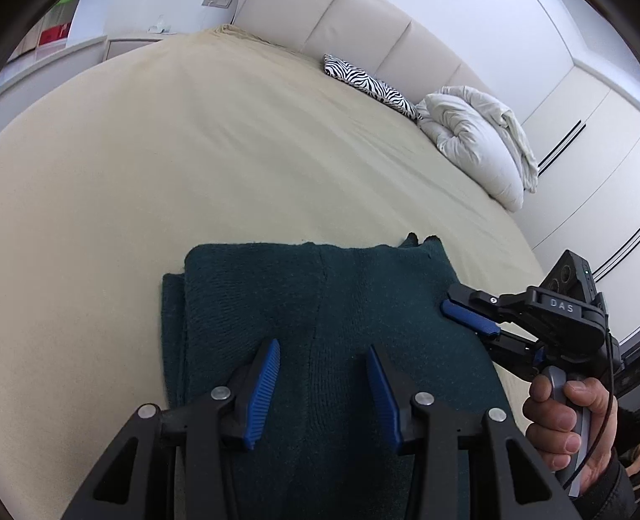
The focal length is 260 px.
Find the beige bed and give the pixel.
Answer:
(154, 159)

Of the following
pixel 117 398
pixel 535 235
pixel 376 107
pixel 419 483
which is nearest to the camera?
pixel 419 483

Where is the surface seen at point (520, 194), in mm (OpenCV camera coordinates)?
(1085, -385, 1063)

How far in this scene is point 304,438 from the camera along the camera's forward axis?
0.09m

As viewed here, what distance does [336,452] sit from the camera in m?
0.09

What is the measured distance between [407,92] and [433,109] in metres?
0.36

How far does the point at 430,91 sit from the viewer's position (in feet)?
4.31

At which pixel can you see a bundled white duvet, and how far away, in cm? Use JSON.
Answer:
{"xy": [481, 134], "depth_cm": 87.5}

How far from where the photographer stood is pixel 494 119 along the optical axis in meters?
0.86

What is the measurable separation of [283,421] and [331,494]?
40mm

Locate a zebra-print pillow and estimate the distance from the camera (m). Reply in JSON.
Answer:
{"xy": [372, 84], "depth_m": 1.082}

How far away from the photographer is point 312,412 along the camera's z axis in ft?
0.31

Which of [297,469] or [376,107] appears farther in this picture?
[376,107]

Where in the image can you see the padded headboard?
(363, 38)

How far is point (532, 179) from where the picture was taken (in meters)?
1.03

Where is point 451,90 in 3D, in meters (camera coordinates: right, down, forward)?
(0.719, -0.965, 1.077)

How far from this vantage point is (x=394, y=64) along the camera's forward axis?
1.20 meters

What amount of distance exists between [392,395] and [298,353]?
0.05m

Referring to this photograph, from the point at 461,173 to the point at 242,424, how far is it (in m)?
1.15

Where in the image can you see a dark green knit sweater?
(322, 302)

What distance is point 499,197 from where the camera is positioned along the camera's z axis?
1079mm

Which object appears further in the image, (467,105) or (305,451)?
(467,105)
